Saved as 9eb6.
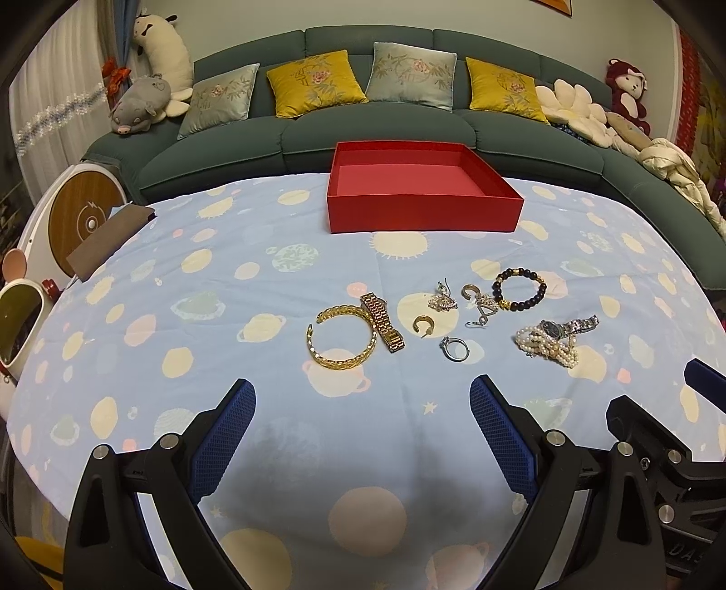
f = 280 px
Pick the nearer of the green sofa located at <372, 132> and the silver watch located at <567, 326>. silver watch
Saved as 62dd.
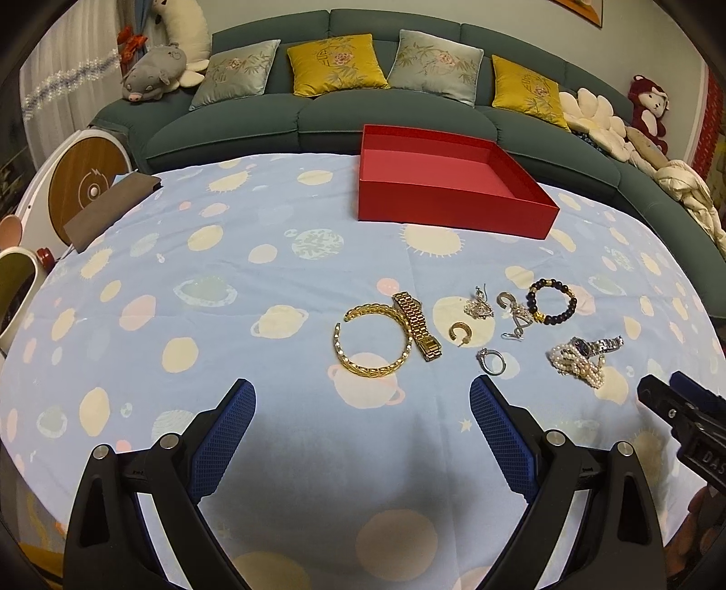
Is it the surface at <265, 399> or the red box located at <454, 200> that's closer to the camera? surface at <265, 399>
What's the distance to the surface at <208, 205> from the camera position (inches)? 12.7
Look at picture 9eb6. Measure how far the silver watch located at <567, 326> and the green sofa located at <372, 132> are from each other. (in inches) 34.7
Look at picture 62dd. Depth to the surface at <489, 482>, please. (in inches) 5.4
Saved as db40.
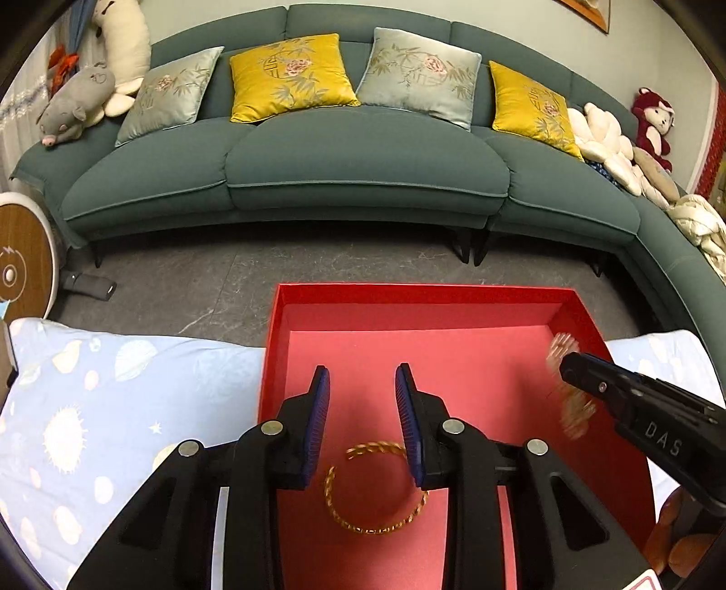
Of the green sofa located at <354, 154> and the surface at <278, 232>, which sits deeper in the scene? surface at <278, 232>
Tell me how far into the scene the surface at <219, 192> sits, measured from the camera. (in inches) 22.4
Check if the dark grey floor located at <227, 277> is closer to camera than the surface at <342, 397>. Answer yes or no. No.
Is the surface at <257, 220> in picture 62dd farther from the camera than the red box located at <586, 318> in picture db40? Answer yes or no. Yes.
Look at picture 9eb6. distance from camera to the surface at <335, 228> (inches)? 12.5
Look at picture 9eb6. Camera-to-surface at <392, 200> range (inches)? 11.5
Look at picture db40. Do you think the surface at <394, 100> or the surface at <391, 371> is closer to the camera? surface at <391, 371>
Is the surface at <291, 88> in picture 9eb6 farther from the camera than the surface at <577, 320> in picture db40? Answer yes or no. Yes.
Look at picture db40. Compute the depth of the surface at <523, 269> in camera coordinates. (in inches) 35.0
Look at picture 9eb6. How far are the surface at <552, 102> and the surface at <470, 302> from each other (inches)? 63.4
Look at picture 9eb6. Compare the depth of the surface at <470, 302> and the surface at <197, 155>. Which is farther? surface at <197, 155>
